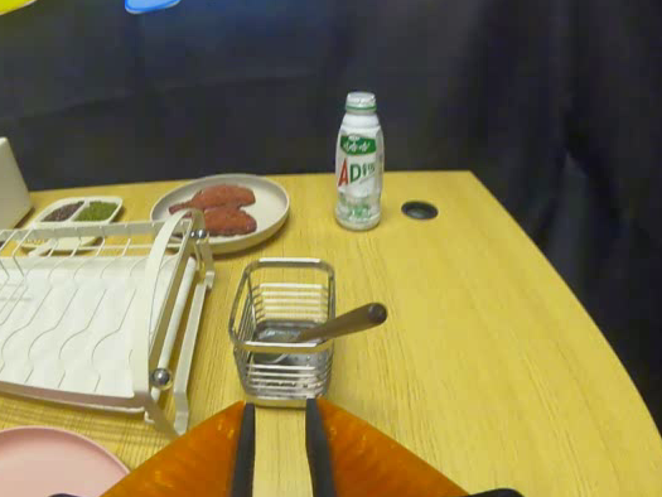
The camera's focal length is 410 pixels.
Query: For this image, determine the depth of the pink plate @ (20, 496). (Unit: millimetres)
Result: Maybe 183 millimetres.
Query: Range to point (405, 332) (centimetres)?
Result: 38.6 centimetres, roughly.
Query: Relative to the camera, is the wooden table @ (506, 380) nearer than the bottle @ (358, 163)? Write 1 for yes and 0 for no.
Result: 1
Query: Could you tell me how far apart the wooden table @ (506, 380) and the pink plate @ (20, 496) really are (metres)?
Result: It comes to 0.412 metres.
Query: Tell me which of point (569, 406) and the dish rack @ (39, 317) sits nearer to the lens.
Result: It looks like point (569, 406) is nearer.
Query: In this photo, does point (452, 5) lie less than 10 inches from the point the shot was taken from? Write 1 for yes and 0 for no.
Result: 0
